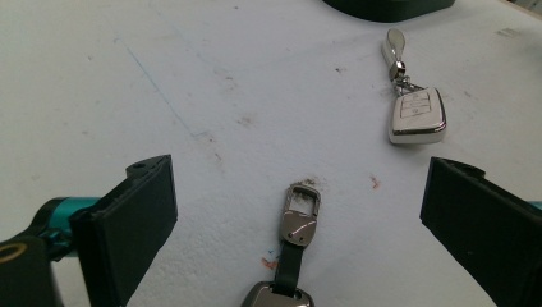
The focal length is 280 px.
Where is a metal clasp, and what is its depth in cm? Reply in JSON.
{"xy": [298, 227], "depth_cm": 16.2}
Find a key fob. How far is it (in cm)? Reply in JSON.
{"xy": [418, 117], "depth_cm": 22.2}
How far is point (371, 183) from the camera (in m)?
0.20
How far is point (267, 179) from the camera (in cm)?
19.0
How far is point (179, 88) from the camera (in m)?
0.23
